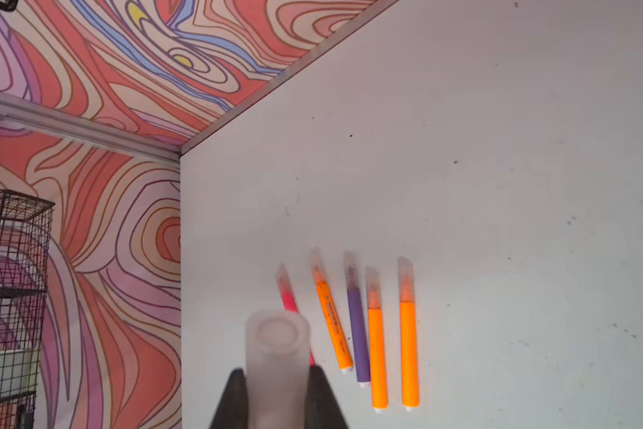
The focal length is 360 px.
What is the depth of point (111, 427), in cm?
62.2
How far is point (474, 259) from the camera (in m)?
0.347
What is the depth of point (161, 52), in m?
0.579
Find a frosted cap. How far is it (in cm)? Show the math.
Location: (276, 396)
Endpoints: (247, 392), (306, 394)
Size in pixels = √((306 − 247)² + (394 − 392)²) = 59 px
Actual size ≈ 1.4 cm
Depth = focal length × actual size ÷ size in pixels = 360 × 1.4 ÷ 59 = 8.5 cm
